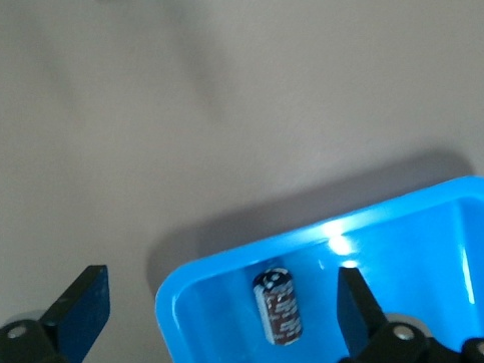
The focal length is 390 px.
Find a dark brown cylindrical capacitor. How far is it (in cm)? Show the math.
Pixel: (275, 292)
Edges: (270, 270), (285, 344)
Apparent size = √((285 − 270)² + (344 − 270)²) = 76 px
True size ≈ 5.3 cm
Depth = focal length × true size ÷ apparent size = 390 × 5.3 ÷ 76 = 27.2 cm
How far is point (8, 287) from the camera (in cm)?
28.6
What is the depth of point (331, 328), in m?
0.315
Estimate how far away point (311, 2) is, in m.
0.265
